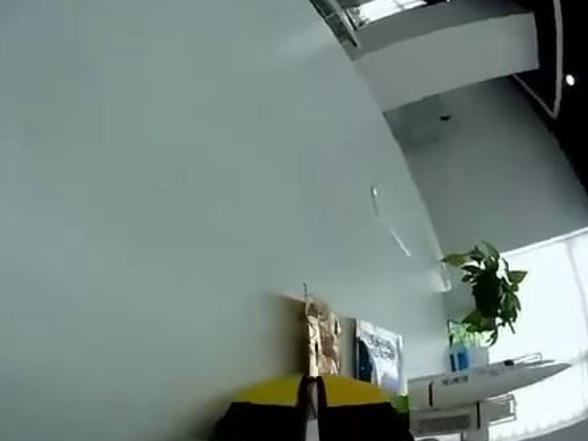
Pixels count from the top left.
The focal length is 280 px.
Taking depth into account, the surface at (493, 220) and the surface at (182, 293) are 2.81 metres apart.
The direct distance between the surface at (503, 145) and the surface at (464, 145) works out to 0.47 metres.
Of the pair the surface at (405, 355) and the surface at (503, 145), the one farther out is the surface at (503, 145).
Measured from the camera, the surface at (464, 145) is 2.57 metres away.
From the lens, the surface at (182, 293) is about 0.08 metres away.
The surface at (478, 178) has a depth from the camera of 2.36 metres.
